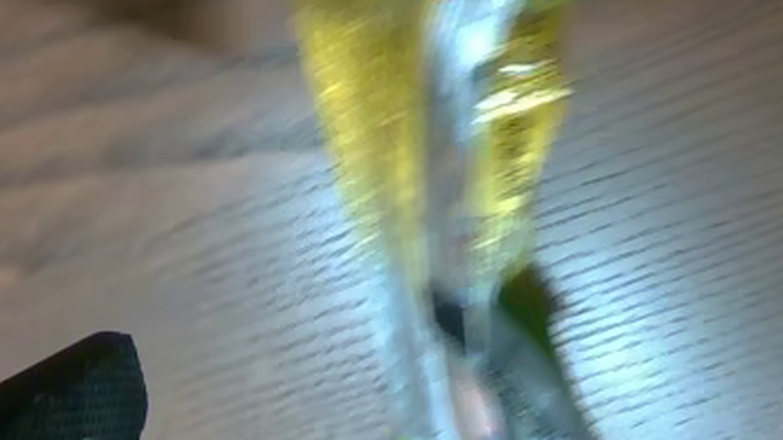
### How far in front of the tool tip does the yellow snack packet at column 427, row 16 sit along the gripper's pointing direction, ignoring sideways offset? A rough figure will do.
Approximately 4 centimeters.

### Is my end effector aligned on the yellow snack packet inside 2 centimeters? (Y/N)
N

